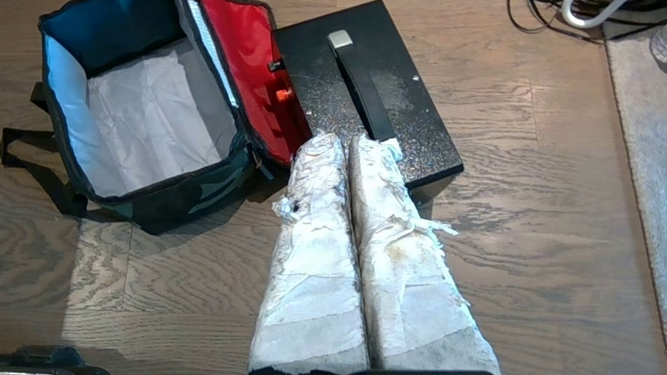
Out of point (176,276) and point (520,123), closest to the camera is point (176,276).
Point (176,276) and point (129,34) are 37 cm apart.
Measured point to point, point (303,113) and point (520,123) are 38 cm apart.
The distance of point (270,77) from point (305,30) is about 13 cm.
